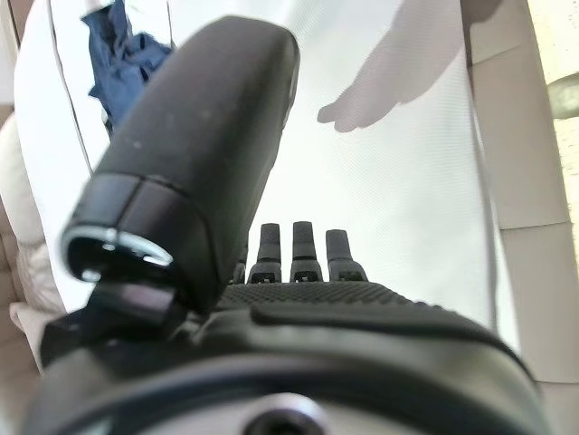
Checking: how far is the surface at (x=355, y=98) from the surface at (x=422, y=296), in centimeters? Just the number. 23.6
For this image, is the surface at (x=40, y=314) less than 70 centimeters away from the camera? Nope
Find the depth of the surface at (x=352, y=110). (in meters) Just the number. 0.313
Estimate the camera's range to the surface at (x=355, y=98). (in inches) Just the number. 12.3
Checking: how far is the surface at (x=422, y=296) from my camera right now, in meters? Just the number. 0.310
